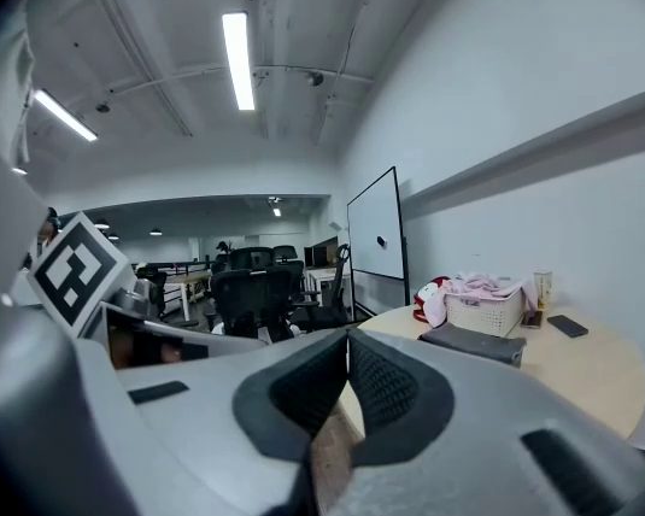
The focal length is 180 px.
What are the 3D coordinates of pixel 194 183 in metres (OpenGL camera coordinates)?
(-2.274, 1.235, -2.752)

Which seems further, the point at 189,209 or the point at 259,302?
the point at 189,209

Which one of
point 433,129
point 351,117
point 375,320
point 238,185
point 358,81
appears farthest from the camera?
point 238,185

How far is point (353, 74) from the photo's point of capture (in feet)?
4.637

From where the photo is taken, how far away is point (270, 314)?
1214 millimetres

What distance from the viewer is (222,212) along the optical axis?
14.932 ft

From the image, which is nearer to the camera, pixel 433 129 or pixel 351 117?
pixel 433 129

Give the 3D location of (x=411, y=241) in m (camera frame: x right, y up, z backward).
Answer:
(0.803, 0.140, -1.510)

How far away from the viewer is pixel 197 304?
4.058 metres

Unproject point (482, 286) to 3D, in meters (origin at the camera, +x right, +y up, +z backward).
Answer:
(0.576, -0.117, -0.512)

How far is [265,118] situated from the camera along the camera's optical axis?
7.858 feet

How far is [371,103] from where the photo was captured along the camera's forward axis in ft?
5.327

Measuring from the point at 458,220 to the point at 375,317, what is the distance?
2.745 feet

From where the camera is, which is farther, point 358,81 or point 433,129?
point 358,81

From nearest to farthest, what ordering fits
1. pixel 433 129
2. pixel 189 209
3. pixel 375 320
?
pixel 375 320, pixel 433 129, pixel 189 209

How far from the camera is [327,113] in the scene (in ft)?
6.899

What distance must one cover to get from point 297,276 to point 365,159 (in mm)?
1740

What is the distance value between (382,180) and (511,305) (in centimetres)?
131.1

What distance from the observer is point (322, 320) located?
1.608m

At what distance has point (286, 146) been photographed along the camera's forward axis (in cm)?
296.9

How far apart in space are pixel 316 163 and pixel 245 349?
342.3 centimetres

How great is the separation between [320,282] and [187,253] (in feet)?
13.445

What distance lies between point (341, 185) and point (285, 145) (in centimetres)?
129.9
